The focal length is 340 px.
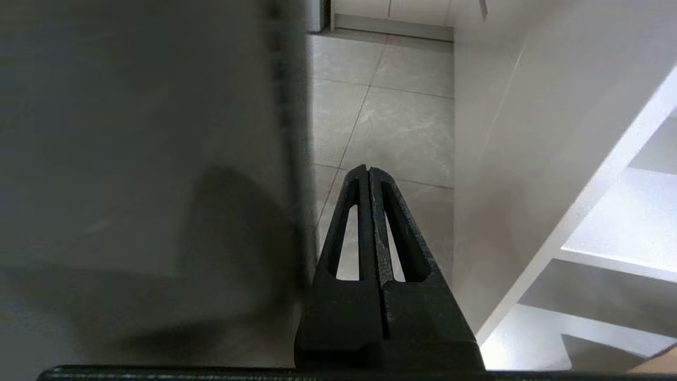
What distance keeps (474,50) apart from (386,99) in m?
0.437

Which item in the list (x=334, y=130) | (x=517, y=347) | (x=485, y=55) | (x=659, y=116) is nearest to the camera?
(x=659, y=116)

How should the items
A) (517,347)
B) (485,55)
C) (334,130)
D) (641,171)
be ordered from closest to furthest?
(641,171) < (517,347) < (485,55) < (334,130)

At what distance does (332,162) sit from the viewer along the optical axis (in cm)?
110.1

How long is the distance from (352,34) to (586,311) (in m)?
1.739

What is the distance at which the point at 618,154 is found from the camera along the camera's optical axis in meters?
0.238

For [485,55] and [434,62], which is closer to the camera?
[485,55]

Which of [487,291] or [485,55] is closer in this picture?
[487,291]

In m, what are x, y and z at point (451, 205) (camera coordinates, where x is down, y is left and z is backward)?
(0.028, -0.305, -0.950)

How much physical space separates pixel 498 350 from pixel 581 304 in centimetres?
20.5

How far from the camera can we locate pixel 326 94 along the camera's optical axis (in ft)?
4.640

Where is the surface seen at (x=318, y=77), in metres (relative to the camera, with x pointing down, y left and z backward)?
(-0.530, 0.108, -1.519)

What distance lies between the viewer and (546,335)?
1.959ft

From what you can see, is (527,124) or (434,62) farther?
(434,62)

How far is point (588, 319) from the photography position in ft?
2.030

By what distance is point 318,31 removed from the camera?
1856mm

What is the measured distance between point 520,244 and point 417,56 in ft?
4.945

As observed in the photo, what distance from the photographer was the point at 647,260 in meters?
0.319

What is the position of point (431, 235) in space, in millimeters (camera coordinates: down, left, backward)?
(101, -229, -871)

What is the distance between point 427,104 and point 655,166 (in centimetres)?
99.7

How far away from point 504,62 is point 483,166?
0.191m

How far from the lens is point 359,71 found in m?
1.577

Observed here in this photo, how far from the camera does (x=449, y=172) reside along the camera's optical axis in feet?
3.482
